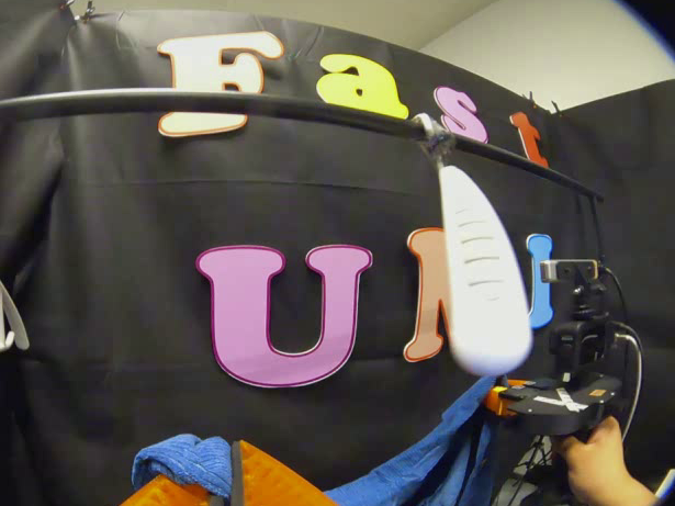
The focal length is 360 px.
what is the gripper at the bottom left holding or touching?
it looks like it's touching some bunched-up blue cloth.
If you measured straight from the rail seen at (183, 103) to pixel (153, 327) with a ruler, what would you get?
About 46.9 cm.
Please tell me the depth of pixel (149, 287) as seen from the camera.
About 51.7 cm.
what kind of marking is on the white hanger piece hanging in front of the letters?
it has a row of short ridges across it.
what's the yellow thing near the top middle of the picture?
a letter a
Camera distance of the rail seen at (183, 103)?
About 17.5 cm.
